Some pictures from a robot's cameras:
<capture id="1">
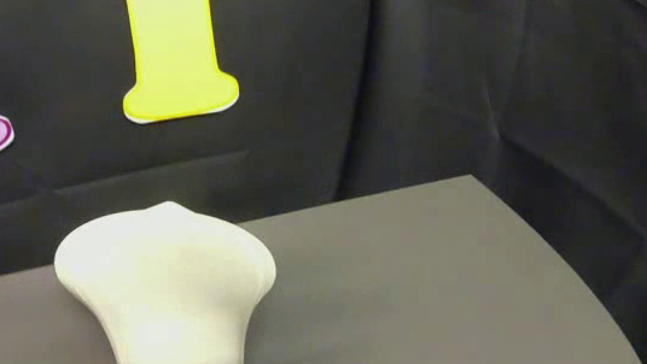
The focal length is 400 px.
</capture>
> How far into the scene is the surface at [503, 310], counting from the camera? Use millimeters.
Around 193 millimetres
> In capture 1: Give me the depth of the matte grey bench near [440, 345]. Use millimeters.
Around 172 millimetres
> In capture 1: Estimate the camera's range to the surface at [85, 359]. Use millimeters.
Around 143 millimetres
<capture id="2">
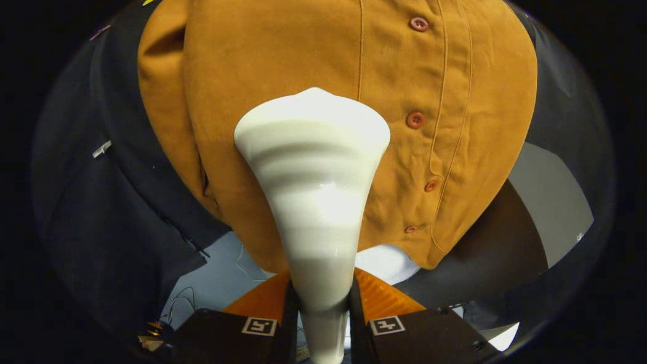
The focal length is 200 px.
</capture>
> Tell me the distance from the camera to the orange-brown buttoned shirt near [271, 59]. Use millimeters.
Around 109 millimetres
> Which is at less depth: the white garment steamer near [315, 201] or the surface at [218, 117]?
The white garment steamer near [315, 201]
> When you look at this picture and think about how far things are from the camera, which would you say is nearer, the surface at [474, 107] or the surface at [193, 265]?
The surface at [474, 107]
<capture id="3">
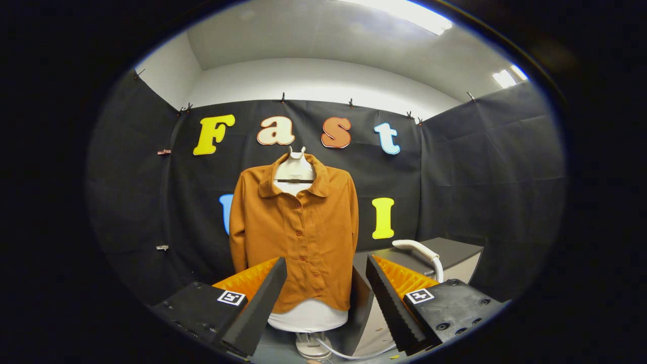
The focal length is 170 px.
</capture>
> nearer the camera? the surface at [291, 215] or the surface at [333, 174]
The surface at [291, 215]
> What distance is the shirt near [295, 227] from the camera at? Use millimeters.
Around 484 millimetres
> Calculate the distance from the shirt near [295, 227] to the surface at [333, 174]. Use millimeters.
Around 241 millimetres
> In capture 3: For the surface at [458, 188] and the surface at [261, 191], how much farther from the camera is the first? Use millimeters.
Around 379 millimetres
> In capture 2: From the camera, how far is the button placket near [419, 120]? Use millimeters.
Around 139 millimetres
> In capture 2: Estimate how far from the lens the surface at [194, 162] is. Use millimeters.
Around 178 millimetres
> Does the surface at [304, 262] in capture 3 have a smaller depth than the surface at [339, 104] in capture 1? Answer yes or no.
Yes
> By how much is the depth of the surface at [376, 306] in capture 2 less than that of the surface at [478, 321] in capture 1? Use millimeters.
105 millimetres
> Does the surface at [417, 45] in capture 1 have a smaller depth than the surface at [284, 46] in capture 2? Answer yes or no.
No
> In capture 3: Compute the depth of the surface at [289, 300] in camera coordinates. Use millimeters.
Around 397 millimetres
